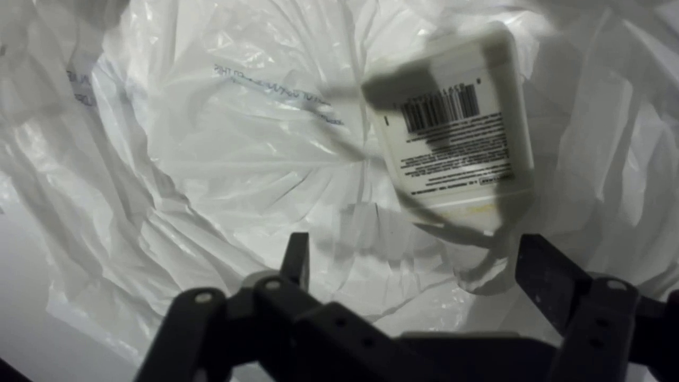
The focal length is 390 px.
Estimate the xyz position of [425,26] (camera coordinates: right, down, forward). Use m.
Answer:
(0.033, -0.066, 0.155)

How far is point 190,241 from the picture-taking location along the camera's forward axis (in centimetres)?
26.3

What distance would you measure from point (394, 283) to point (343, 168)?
0.250ft

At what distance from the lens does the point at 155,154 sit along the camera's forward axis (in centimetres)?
23.3

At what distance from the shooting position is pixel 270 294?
0.362 ft

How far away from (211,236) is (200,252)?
0.79 inches

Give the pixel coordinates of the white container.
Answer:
(456,127)

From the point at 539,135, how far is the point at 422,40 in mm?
65

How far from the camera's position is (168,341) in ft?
0.30

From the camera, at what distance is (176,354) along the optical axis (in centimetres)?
8.7

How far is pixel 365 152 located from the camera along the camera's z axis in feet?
0.64

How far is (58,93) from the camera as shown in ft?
0.77

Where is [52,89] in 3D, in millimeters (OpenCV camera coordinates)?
(-174, -63, 235)

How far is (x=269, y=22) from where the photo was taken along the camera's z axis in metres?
0.17

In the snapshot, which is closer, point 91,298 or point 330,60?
point 330,60

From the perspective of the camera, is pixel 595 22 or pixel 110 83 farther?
pixel 110 83

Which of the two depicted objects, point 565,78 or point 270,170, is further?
point 270,170

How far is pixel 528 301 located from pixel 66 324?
1.406ft
